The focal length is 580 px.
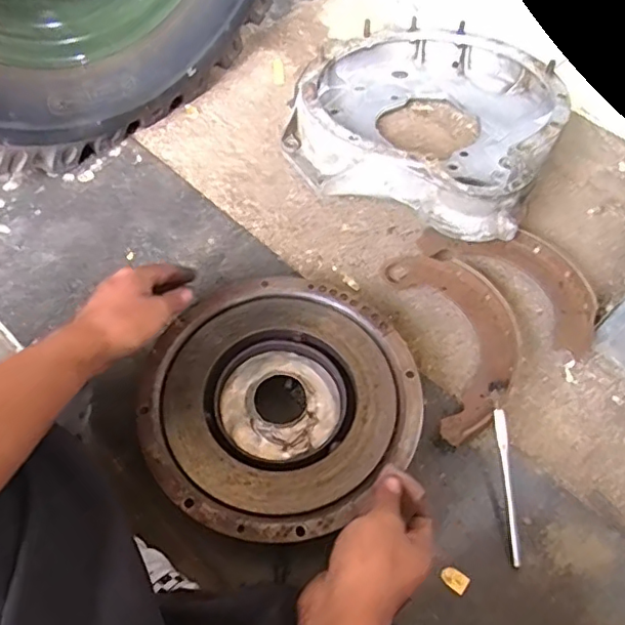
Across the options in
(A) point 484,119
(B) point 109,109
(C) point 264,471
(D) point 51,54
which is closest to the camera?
(C) point 264,471

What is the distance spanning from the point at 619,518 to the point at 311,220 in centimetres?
47.9

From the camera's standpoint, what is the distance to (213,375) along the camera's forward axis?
576 millimetres

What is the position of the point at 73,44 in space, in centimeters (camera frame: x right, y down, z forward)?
(-28.5, -31.9, 68.5)

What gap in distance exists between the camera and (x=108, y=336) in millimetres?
456

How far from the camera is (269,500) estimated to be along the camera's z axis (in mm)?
506

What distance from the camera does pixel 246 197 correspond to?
777 mm

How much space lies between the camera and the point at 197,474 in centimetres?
51.2

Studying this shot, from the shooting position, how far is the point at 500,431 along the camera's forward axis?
0.56 meters

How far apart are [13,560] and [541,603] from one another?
43.3 centimetres

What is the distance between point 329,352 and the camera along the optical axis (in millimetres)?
594

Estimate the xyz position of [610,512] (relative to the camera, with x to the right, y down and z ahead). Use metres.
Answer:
(0.288, 0.194, 0.557)

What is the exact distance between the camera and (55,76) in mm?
678

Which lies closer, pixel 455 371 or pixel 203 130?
pixel 455 371

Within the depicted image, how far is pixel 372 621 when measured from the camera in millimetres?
336

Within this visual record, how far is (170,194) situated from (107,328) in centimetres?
35.6

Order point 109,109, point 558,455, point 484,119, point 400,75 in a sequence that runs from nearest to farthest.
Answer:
point 558,455
point 109,109
point 484,119
point 400,75

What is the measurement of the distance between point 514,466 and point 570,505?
0.06m

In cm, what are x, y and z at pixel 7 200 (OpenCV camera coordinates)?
(-40.3, -14.9, 76.2)

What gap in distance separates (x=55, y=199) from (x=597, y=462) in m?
0.72

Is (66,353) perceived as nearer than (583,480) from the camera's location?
Yes

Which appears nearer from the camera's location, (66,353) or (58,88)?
(66,353)

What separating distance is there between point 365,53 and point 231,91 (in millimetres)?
215
